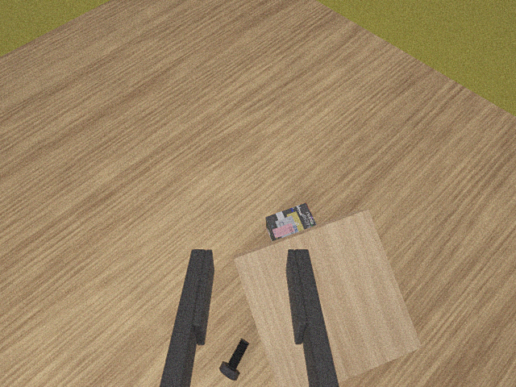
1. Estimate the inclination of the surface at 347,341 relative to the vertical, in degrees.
71°.
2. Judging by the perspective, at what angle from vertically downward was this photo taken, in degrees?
25°.
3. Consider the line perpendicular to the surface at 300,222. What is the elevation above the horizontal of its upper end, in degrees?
90°.
